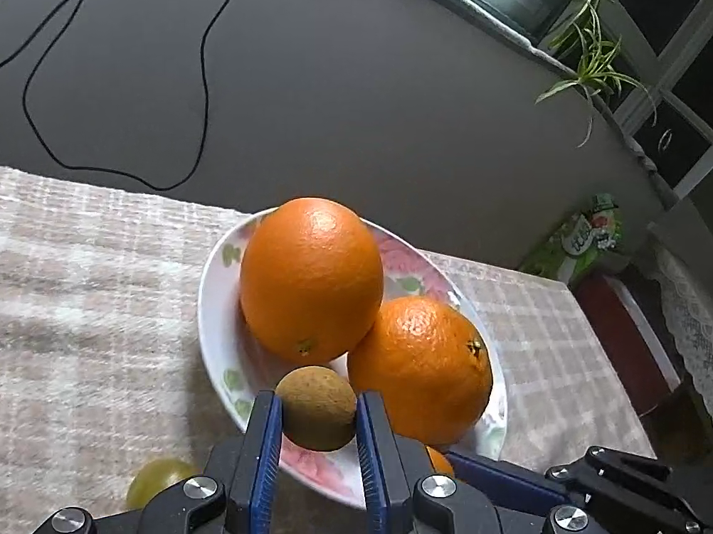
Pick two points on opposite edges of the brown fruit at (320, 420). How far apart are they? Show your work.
Actual span ~ 2.5 cm
Endpoints: (310, 366), (327, 451)
Span in pixels = sqrt((327 - 310)**2 + (451 - 366)**2) = 87 px
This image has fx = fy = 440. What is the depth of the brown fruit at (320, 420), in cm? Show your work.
Distance = focal length * actual span / span in pixels = 440 * 2.5 / 87 = 12.6 cm
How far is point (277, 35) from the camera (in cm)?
42.5
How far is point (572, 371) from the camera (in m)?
0.361
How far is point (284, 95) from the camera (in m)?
0.490
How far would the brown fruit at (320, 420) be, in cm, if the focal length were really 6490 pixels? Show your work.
Distance = focal length * actual span / span in pixels = 6490 * 2.5 / 87 = 186.5 cm
